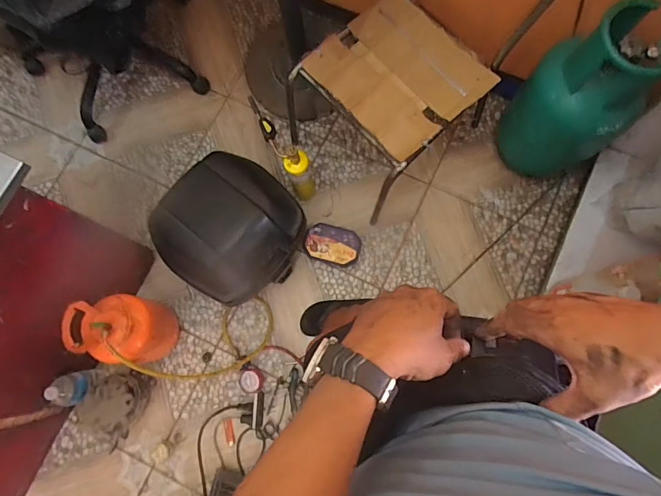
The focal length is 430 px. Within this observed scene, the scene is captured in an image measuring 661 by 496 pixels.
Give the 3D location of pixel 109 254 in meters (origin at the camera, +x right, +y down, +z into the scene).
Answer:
(-0.582, 0.018, 1.117)

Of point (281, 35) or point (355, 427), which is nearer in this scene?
point (355, 427)

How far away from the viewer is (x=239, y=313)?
1.37 m

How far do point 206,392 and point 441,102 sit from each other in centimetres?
108.2

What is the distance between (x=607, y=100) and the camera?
3.389ft

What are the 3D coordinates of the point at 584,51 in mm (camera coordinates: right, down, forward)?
(601, -465, 1011)

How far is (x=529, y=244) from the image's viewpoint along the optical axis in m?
1.39

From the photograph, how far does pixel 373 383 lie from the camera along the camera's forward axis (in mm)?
325

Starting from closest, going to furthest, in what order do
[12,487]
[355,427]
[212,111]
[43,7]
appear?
[355,427], [43,7], [12,487], [212,111]

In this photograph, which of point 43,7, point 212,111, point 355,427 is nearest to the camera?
point 355,427

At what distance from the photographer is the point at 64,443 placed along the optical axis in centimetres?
128.5

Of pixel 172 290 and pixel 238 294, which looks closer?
pixel 238 294

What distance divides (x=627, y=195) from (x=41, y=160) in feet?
5.99

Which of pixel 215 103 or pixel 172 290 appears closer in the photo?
pixel 172 290

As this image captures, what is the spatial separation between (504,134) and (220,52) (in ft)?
3.48

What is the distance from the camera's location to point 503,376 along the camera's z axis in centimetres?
37.8

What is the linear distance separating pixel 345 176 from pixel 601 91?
29.59 inches

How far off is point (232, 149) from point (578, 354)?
1.36 m

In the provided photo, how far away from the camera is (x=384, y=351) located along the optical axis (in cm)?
33.6

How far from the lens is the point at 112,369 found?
1333 mm

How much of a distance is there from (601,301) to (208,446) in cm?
123.5

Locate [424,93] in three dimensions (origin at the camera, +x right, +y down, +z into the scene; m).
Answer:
(0.244, -0.401, 1.107)

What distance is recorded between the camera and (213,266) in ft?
3.80
